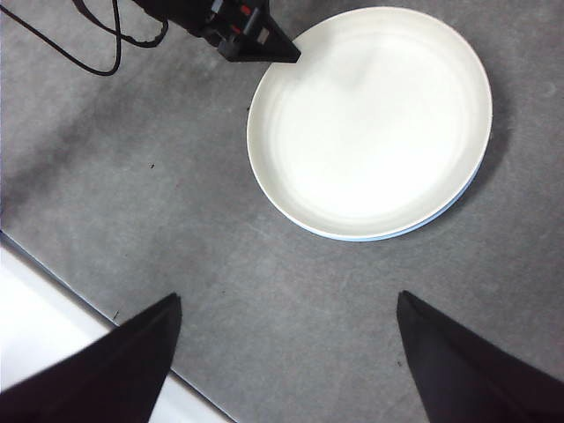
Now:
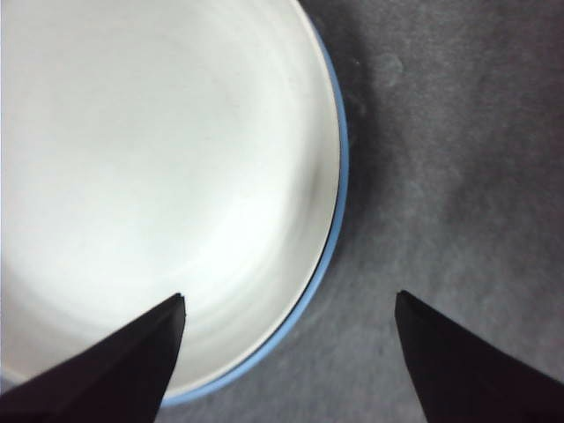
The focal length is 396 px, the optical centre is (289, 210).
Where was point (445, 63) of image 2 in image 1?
[539, 123]
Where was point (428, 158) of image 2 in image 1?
[523, 163]
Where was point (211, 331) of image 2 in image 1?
[385, 221]
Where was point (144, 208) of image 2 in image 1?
[363, 157]
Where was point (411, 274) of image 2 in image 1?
[503, 217]
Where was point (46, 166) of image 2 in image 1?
[316, 128]
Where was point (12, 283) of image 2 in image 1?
[279, 178]
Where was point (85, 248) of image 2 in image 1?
[324, 170]
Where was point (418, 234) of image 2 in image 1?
[510, 198]
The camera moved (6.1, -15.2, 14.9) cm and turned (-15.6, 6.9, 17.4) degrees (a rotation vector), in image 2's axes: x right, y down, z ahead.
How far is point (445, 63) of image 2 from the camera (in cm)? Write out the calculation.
Match in image 1: (539, 123)
Lens distortion: small
Corrected for the turn = (539, 123) rotated by (15.6, -6.9, -17.4) degrees = (448, -61)
Shift in y = -61 − 63 = -124 px
Pixels from centre = -61 − 210 = -271 px
Depth = (focal length × move down − pixels from centre × move ahead) ÷ shift = (396 × (-15.2) − (-271) × 14.9) ÷ (-124) = (-6019.2 − (-4037.9)) ÷ (-124) = -1981.3 ÷ (-124) = 16.0 cm
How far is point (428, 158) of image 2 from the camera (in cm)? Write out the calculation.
Match in image 1: (523, 163)
Lens distortion: small
Corrected for the turn = (523, 163) rotated by (15.6, -6.9, -17.4) degrees = (440, -10)
Shift in y = -10 − 158 = -168 px
Pixels from centre = -10 − 210 = -220 px
Depth = (focal length × move down − pixels from centre × move ahead) ÷ shift = (396 × (-15.2) − (-220) × 14.9) ÷ (-168) = (-6019.2 − (-3278)) ÷ (-168) = -2741.2 ÷ (-168) = 16.3 cm
